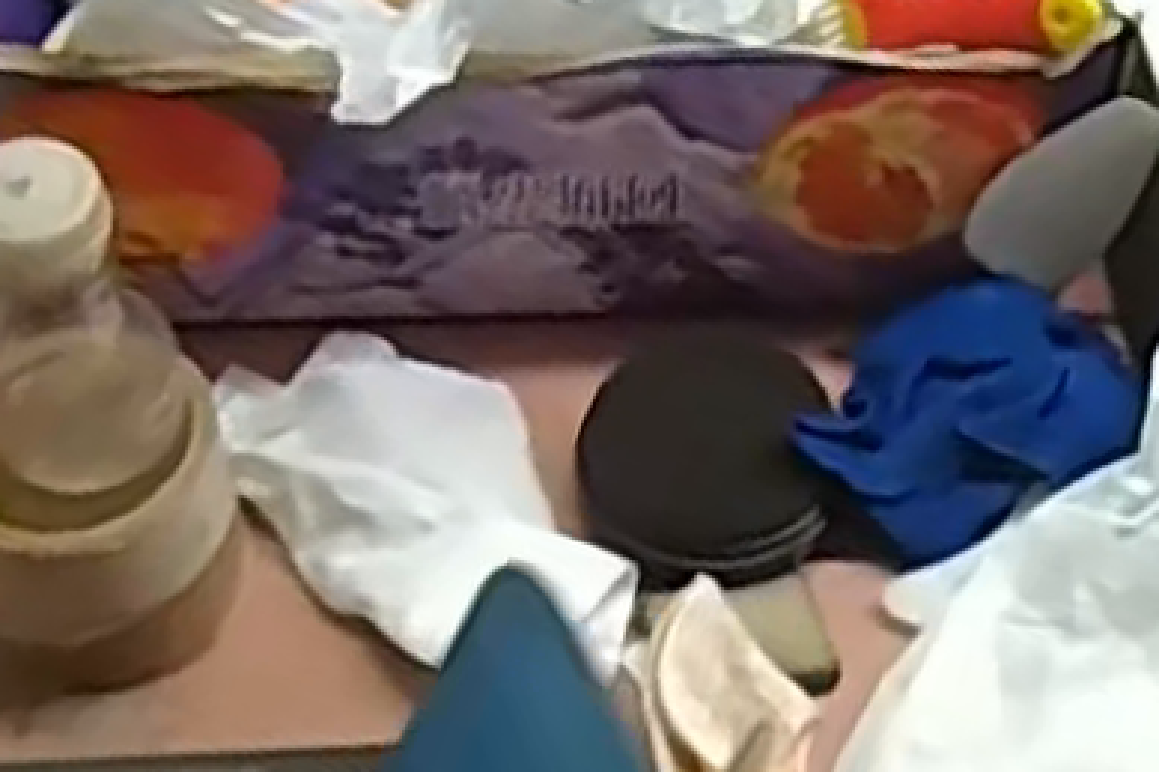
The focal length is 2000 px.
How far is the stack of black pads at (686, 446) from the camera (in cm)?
68.3
